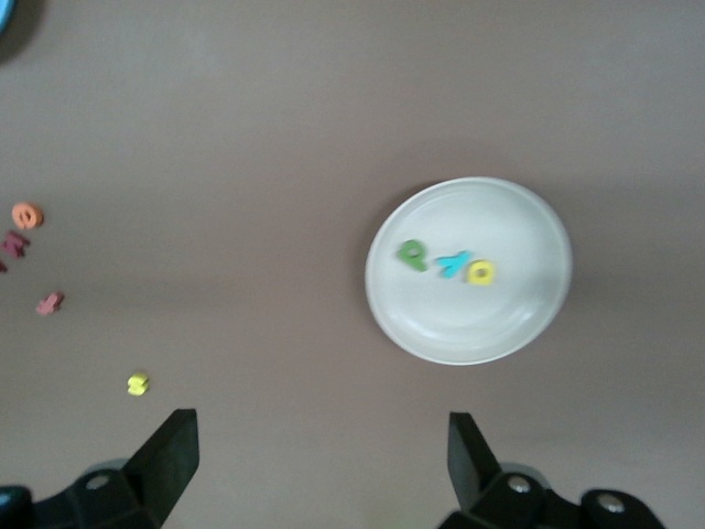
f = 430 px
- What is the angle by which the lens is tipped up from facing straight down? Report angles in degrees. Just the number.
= 20
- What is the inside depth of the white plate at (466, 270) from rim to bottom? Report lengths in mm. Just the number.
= 21
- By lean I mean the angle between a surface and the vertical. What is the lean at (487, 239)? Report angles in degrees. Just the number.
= 89
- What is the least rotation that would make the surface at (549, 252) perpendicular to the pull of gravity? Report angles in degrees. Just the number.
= 34
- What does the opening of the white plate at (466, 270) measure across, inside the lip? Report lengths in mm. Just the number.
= 189
